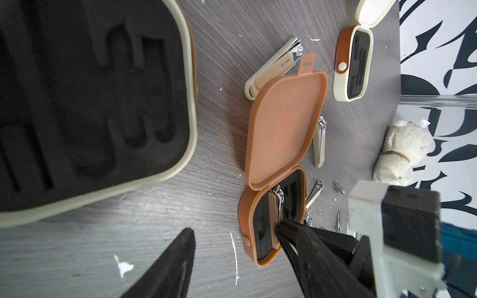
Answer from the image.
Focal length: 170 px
fingertips → the open cream case at (190, 77) - 10cm
